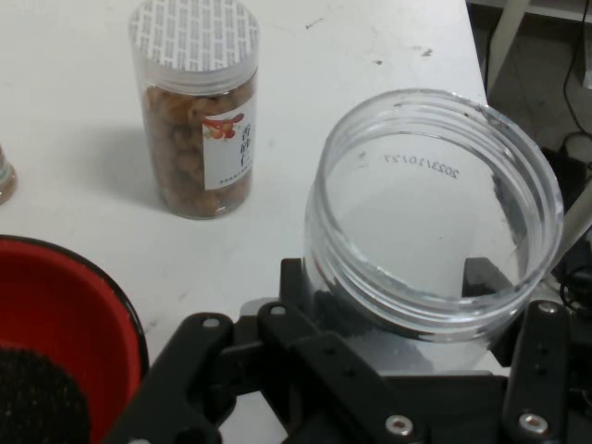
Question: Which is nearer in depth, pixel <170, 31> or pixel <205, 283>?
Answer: Pixel <170, 31> is closer.

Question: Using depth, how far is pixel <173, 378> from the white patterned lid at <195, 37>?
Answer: I get 7.9 inches.

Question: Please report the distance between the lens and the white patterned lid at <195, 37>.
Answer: I'd estimate 10.7 inches.

